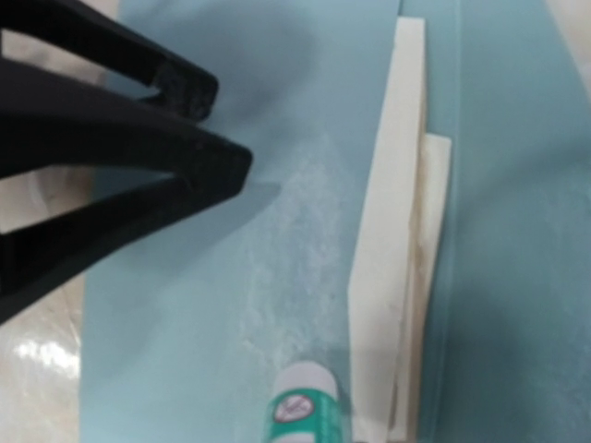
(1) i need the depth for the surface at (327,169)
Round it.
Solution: 13 centimeters
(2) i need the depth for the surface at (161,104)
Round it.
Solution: 13 centimeters
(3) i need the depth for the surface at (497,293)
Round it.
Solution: 11 centimeters
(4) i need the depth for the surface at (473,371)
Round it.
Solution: 12 centimeters
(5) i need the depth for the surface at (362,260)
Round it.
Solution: 13 centimeters
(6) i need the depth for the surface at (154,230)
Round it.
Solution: 11 centimeters
